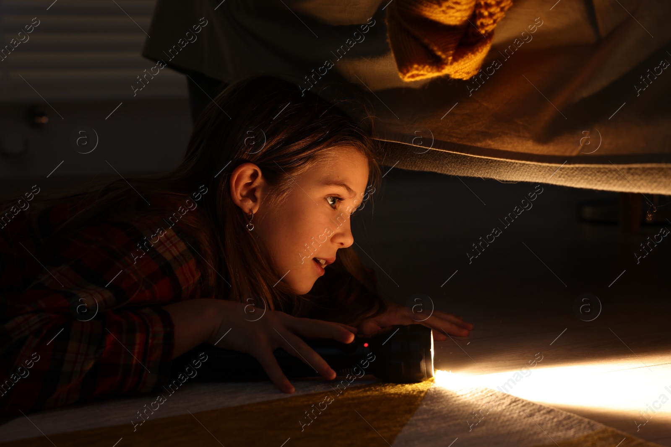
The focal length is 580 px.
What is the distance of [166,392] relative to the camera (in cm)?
69

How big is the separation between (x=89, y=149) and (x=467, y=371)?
2.57m

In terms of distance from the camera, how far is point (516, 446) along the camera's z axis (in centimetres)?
53

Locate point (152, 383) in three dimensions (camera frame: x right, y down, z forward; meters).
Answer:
(-0.22, 0.19, 0.68)

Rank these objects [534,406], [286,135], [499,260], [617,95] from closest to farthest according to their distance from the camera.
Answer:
[534,406]
[617,95]
[286,135]
[499,260]

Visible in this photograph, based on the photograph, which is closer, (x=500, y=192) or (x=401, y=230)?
(x=401, y=230)

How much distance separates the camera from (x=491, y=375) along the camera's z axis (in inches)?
29.1

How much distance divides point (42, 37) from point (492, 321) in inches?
97.5

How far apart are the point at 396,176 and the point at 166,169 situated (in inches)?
46.4

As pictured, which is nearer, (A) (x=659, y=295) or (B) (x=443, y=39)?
(B) (x=443, y=39)

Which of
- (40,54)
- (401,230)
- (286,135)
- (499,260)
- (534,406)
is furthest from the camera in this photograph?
(40,54)

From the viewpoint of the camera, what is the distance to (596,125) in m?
0.75

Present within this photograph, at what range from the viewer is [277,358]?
0.72 m

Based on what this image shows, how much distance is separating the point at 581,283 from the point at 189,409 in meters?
0.91

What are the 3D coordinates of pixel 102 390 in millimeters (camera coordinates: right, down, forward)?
(-269, 193, 668)

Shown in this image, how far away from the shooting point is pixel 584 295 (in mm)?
1139

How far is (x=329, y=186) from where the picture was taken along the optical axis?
3.02 ft

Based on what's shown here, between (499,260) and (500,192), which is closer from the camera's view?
(499,260)

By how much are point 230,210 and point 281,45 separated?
1.18 feet

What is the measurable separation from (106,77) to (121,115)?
8.2 inches

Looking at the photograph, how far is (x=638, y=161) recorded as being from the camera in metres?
0.70

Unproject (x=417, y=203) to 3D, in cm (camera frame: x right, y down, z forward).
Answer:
(37, -9, 264)

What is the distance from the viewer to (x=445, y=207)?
8.18 feet
